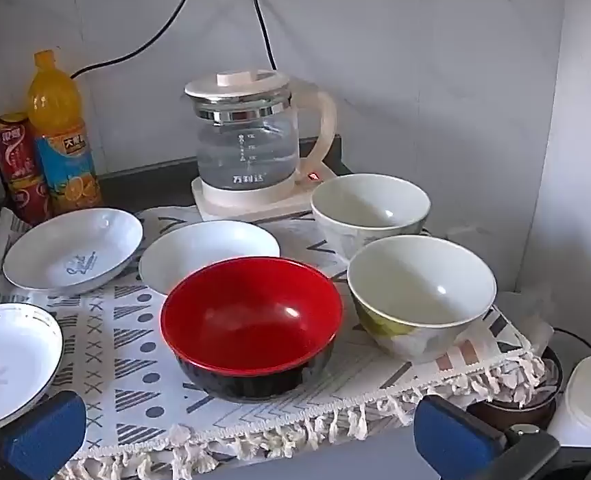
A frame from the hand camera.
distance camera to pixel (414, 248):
55.2 centimetres
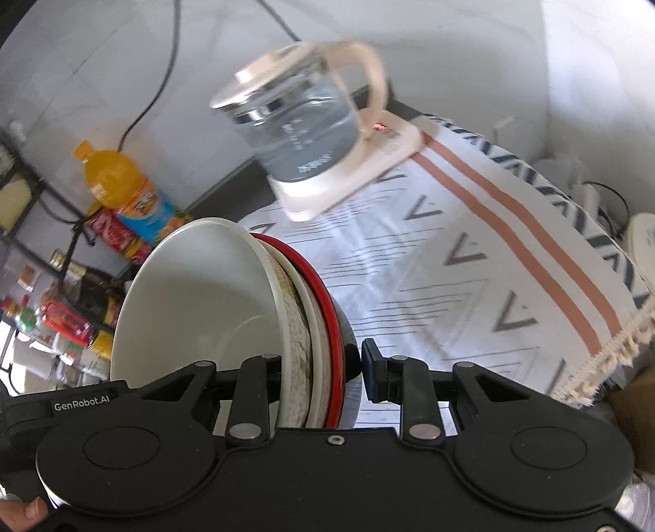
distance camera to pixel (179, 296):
16.3 centimetres
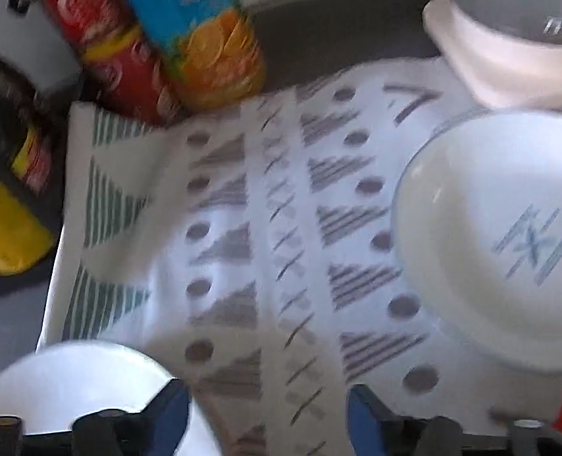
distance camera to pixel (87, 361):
26.1 centimetres
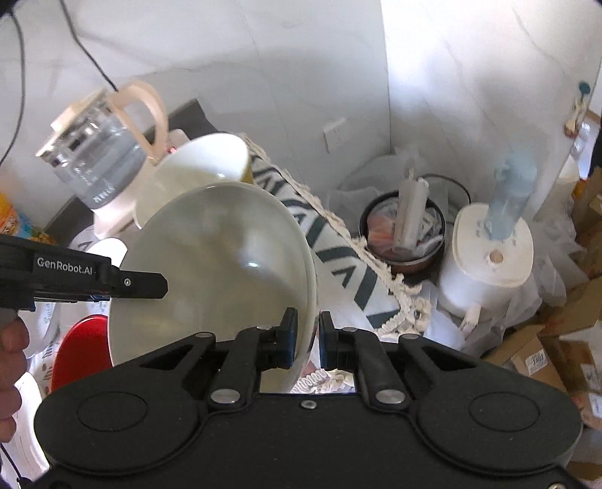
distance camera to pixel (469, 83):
50.8 centimetres
